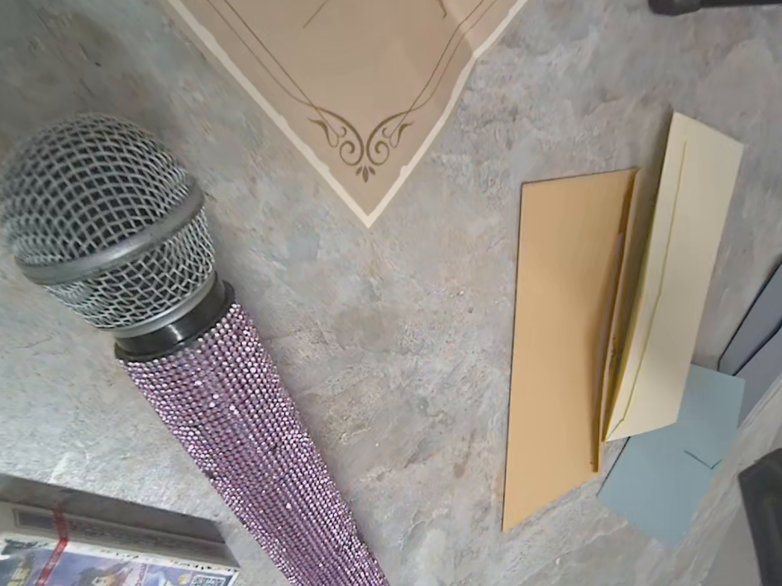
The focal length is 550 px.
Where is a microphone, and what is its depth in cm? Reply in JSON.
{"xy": [101, 202], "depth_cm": 13.8}
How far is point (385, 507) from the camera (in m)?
0.300
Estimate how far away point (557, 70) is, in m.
0.283
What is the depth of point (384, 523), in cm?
30.2
